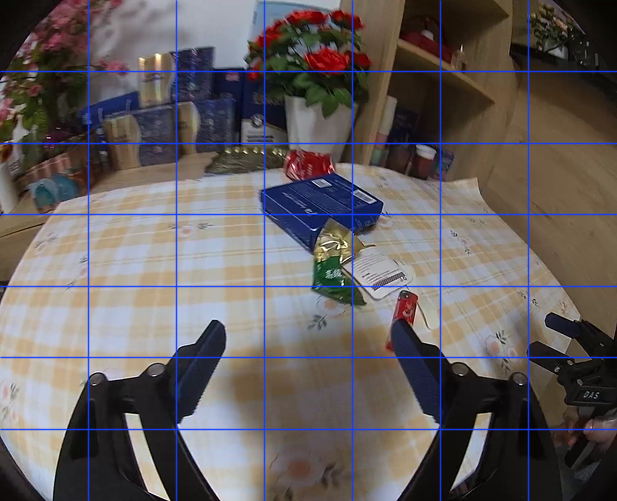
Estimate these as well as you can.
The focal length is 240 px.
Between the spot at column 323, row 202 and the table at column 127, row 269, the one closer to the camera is the table at column 127, row 269.
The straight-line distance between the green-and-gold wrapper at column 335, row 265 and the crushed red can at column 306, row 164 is 28.2 centimetres.
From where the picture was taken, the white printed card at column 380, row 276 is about 26.7 centimetres away.
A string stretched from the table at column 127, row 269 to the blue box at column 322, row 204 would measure 27.1 centimetres.
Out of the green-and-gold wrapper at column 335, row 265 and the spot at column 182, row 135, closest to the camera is the green-and-gold wrapper at column 335, row 265.
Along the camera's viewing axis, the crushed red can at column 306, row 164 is 45.3 centimetres out.
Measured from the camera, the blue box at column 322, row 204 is 31.7 centimetres away.
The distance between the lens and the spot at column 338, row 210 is 31.1 centimetres.
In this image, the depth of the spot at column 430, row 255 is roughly 33.8 centimetres.
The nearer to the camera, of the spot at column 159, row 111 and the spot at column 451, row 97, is the spot at column 159, row 111.
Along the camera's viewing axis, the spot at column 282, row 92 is 42.8 centimetres out.
